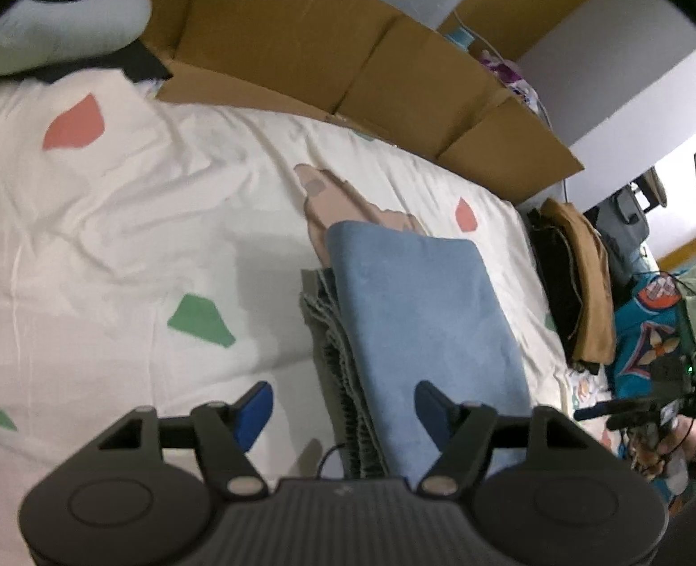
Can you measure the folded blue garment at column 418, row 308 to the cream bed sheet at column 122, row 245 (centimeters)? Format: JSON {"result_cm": 24.6}
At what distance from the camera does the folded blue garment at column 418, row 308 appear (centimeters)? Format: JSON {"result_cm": 26.8}
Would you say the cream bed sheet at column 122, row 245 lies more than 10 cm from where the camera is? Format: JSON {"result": true}
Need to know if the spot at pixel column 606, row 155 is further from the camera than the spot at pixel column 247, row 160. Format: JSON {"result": true}
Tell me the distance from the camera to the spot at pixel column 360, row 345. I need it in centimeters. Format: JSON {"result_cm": 22.5}
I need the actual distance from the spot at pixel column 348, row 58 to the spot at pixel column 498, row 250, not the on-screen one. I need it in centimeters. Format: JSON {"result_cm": 37.0}
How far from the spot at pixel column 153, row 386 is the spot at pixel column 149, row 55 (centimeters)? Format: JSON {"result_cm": 39.8}
